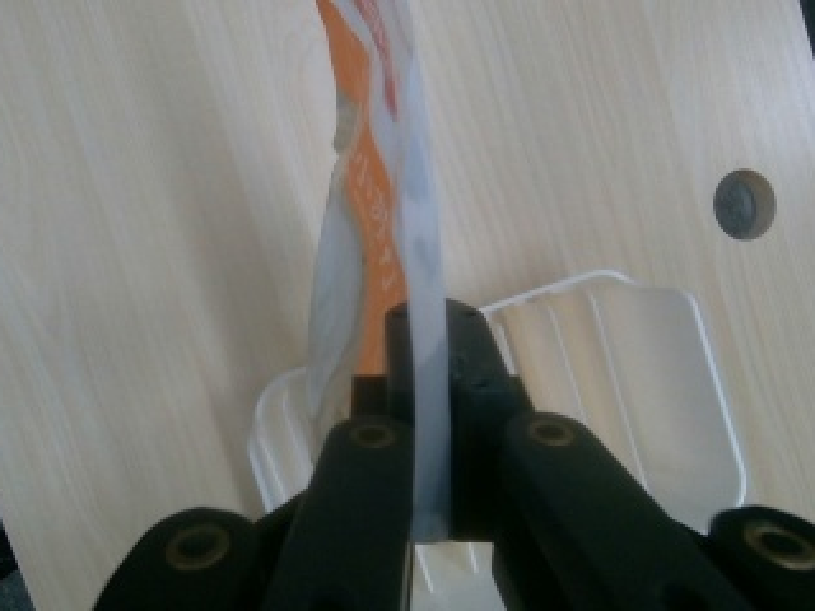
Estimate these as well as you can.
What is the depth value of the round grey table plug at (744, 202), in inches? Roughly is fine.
approx. 15 inches
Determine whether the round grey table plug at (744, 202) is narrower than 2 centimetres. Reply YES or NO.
NO
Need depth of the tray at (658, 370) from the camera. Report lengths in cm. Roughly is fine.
approx. 31 centimetres
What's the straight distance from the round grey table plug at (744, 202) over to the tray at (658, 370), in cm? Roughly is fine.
approx. 16 centimetres
